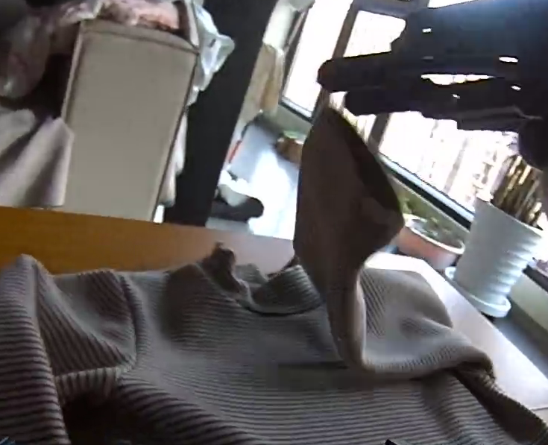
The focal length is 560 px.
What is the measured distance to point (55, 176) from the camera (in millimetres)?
992

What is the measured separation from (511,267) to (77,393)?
2.090m

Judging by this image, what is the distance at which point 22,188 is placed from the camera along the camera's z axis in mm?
973

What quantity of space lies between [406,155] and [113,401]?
3126 mm

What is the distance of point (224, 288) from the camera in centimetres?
36.8

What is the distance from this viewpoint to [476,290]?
2112 mm

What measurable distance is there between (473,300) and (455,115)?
1.993 meters

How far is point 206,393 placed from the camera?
0.273 metres

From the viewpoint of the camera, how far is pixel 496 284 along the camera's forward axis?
6.827 feet

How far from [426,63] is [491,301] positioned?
2072 millimetres

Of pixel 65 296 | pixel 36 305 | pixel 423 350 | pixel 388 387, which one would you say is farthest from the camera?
pixel 423 350

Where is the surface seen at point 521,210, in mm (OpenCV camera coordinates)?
(981, -75, 2061)

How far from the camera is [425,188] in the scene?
294.6 centimetres

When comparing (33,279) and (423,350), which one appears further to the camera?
(423,350)

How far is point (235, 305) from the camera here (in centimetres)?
35.7

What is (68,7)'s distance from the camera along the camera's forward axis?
962mm

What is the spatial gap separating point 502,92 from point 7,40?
1127 mm

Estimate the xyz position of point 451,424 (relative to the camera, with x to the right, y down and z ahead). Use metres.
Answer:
(0.118, 0.125, 0.332)

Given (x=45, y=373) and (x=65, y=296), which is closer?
(x=45, y=373)

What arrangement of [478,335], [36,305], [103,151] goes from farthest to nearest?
[103,151] > [478,335] > [36,305]

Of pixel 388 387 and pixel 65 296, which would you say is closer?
pixel 65 296

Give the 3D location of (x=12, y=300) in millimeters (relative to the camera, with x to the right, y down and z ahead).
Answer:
(-125, 35, 246)

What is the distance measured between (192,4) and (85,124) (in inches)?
14.60
